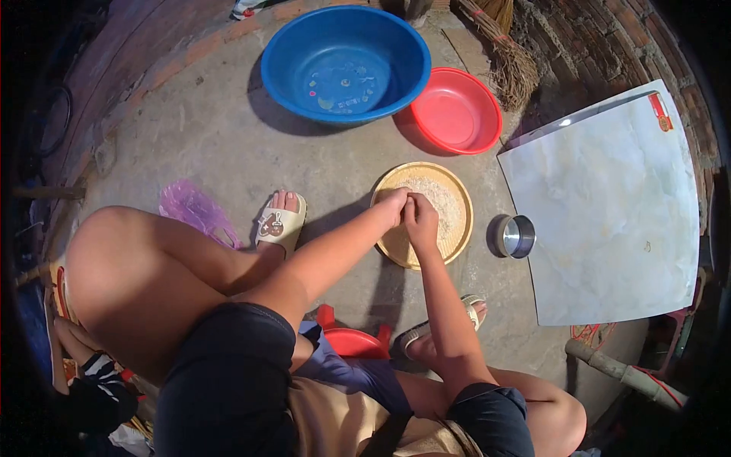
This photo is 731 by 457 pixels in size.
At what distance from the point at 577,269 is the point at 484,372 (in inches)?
18.55

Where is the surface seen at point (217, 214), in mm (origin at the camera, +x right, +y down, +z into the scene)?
(-408, -35, 526)

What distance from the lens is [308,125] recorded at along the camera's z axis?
562 mm

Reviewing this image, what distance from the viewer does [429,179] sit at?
0.587 metres

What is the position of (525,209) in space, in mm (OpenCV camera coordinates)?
(443, -51, 567)

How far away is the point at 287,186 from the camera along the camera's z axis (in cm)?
56.2

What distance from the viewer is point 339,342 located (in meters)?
0.444

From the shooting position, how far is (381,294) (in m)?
0.582

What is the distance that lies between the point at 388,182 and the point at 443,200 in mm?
144

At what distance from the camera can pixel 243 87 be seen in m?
0.532

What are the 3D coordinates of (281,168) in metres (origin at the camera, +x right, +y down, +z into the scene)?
(-0.228, -0.151, 0.560)

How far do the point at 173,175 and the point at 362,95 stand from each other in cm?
62.6

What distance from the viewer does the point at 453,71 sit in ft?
1.678

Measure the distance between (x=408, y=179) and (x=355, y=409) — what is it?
20.16 inches

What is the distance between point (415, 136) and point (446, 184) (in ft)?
0.505

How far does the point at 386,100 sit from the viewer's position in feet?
1.923

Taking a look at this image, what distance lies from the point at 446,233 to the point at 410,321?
0.824 feet

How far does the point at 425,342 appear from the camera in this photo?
1.670 ft
